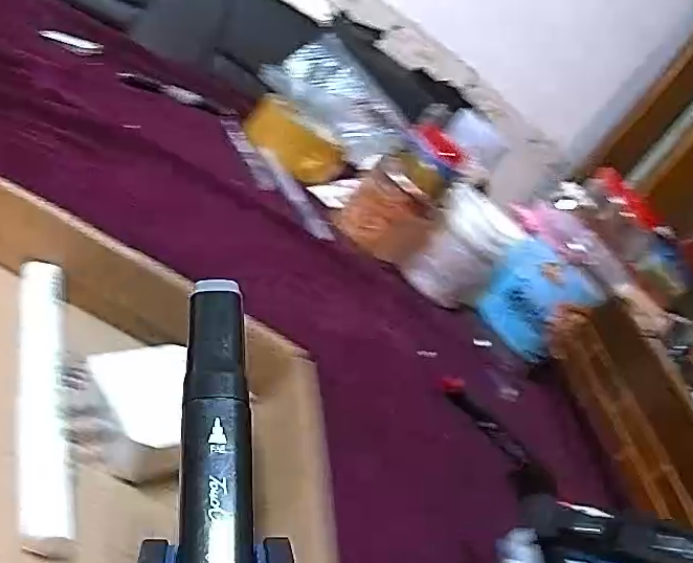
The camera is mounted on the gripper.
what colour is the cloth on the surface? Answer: The cloth is dark purple or maroon.
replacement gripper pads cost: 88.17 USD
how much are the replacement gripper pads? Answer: 88.17 USD
Compute the depth of the tube @ (46, 413) in camera coordinates. Give it in cm. A rough figure will do. Leave out the unit. Answer: 21
Along the viewing direction, how far away is pixel (386, 5)? Give it in cm. A rough figure will do. Leave out the unit. Answer: 171
In terms of depth, which comes first from the camera: pixel (323, 315) or the small box @ (137, 413)? Answer: small box @ (137, 413)
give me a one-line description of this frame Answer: A gripper holds a marker above an open cardboard box, with a cloth-covered surface and a blurry row of jars, bags and other clutter behind it.
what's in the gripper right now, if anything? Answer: It's holding a black marker upright.
camera to the black marker @ (216, 528) distance pls
Give it in cm. A rough figure will do. Leave out the unit. Answer: 10
